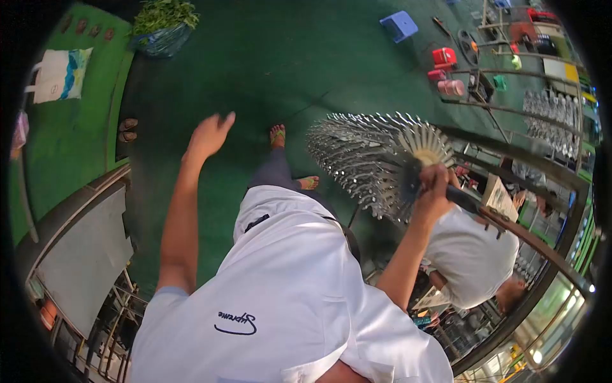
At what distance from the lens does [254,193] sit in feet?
1.60

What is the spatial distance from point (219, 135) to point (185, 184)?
13.9 centimetres

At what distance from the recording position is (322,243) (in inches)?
12.56

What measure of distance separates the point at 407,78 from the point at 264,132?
133.2 cm

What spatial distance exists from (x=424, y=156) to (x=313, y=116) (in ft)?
3.77

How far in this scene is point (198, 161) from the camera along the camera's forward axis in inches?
13.91

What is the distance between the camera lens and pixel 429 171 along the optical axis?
0.986 ft

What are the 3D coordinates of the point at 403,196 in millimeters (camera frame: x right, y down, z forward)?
(191, 13, 366)

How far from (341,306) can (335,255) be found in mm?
111

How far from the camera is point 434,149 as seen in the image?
33.6cm

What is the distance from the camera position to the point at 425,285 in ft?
4.13

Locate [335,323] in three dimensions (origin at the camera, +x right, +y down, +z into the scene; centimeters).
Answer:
(2.6, 13.3, 16.2)

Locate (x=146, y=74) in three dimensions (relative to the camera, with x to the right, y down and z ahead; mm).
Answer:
(-1213, -859, 875)

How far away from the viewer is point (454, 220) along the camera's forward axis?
786 mm

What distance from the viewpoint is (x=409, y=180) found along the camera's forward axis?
1.183 ft

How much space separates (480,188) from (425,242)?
220.9 centimetres

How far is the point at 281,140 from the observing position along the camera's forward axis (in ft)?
4.29
